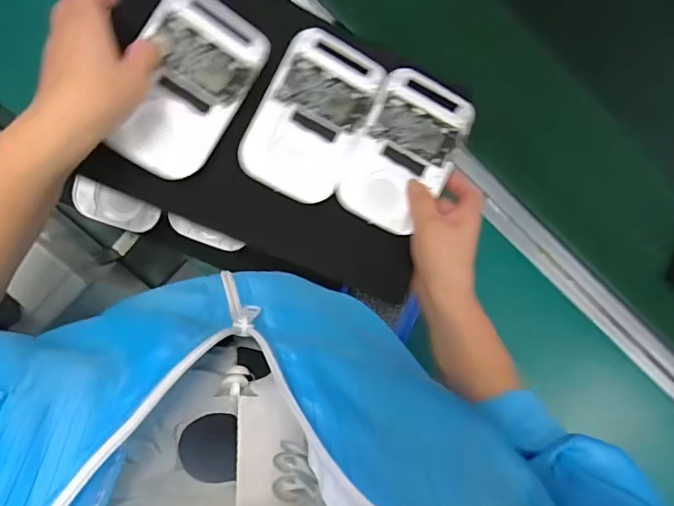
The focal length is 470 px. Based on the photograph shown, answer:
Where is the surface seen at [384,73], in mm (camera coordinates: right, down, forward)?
(50, -189, 494)

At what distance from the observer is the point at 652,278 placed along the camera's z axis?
2.572 ft

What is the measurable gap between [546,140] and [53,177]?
995mm

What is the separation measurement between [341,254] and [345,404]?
0.416 m

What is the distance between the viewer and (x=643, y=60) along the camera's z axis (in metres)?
0.915

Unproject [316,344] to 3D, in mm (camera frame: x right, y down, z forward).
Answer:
(-11, 50, 257)

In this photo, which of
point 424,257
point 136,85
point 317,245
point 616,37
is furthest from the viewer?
point 616,37

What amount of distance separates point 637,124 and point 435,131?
62.6 centimetres

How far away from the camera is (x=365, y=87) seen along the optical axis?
0.498 m

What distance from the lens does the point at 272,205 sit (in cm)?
57.8

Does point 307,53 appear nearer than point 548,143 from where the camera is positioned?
Yes

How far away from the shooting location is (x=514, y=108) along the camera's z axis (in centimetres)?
111.7

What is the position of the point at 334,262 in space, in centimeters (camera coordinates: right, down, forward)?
(-0.4, 1.2, 62.6)

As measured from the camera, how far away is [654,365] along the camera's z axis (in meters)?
0.705

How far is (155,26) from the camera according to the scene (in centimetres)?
42.7

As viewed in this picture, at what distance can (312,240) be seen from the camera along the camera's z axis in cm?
61.3

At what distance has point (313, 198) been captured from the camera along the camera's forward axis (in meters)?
0.464

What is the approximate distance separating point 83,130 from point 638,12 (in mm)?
1046

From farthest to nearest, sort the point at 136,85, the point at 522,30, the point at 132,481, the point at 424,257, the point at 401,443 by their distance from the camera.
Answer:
the point at 522,30
the point at 424,257
the point at 136,85
the point at 401,443
the point at 132,481

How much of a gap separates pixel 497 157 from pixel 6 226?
3.446 feet

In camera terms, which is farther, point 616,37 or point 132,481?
point 616,37

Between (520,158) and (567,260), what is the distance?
0.474 meters

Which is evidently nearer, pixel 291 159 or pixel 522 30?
pixel 291 159
